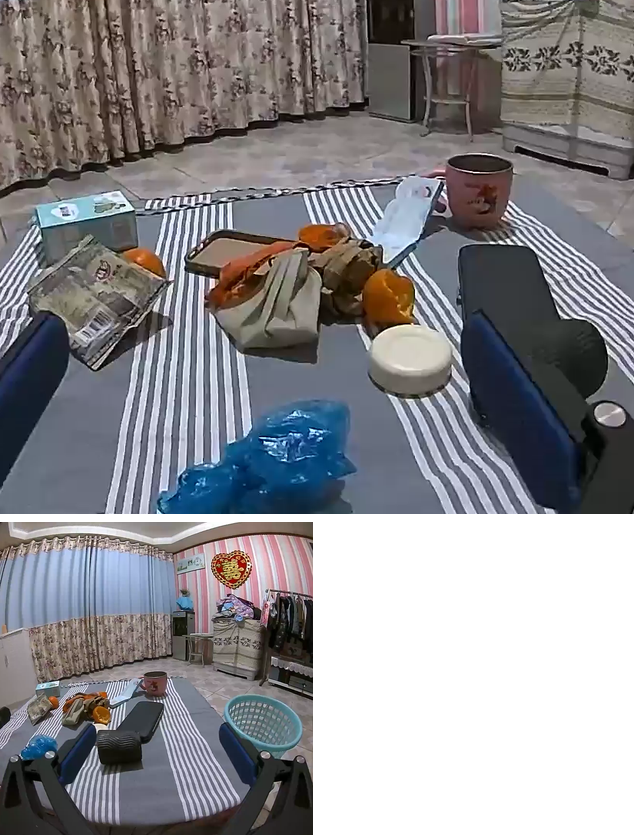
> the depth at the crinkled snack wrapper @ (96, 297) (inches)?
14.7in
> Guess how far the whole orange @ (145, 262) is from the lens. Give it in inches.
16.3in
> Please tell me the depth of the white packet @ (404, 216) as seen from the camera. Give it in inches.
20.0in
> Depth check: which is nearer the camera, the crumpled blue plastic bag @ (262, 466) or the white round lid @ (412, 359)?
The crumpled blue plastic bag
